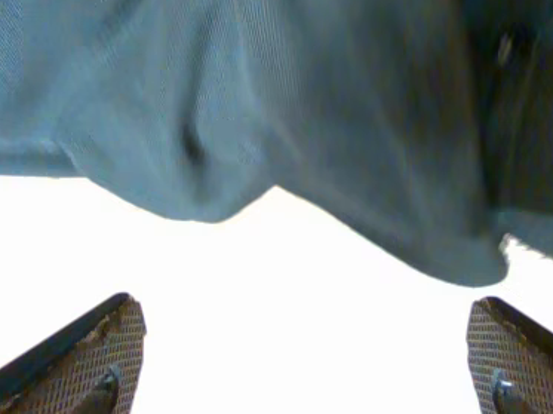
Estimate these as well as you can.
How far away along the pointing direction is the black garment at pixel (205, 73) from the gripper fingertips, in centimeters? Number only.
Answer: 9.2
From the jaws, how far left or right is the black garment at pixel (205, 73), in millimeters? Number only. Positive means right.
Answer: -35
